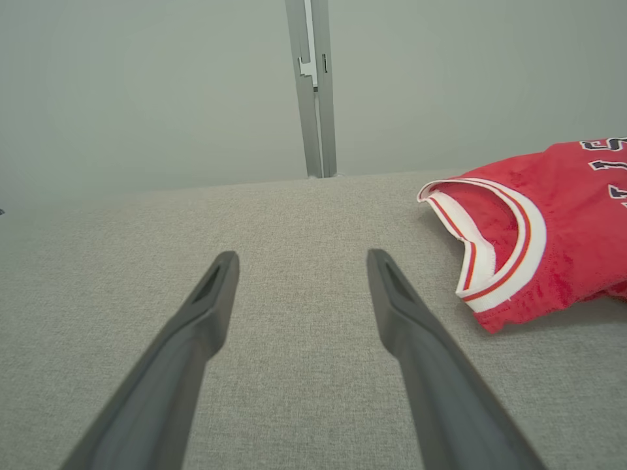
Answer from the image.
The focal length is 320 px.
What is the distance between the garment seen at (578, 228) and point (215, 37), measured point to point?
The distance from the garment seen at (578, 228) to point (215, 37) is 0.681 m.

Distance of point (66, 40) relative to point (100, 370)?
As the crow flies, point (100, 370) to point (66, 40) is 0.755 m.

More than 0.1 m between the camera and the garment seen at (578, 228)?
yep

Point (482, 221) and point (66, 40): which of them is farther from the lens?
Between point (482, 221) and point (66, 40), the greater distance from the camera belongs to point (66, 40).

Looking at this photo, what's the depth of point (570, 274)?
Measured from the camera, point (570, 274) is 0.224 m away.

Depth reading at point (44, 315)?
In this image, the depth of point (44, 315) is roughly 0.290 m.

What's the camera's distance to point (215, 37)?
Point (215, 37) appears at a camera distance of 0.633 m.

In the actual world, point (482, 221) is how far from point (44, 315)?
Measured in 3D, the distance from point (482, 221) to point (44, 315) is 0.421 m.

